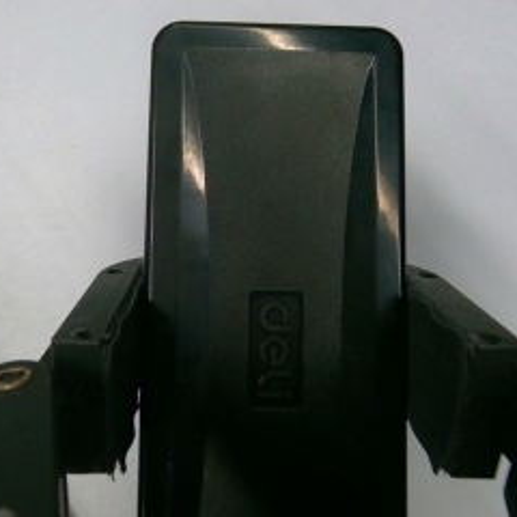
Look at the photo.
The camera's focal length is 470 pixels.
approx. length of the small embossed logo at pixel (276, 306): 0.02 metres.
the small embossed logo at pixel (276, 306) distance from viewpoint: 0.08 metres.
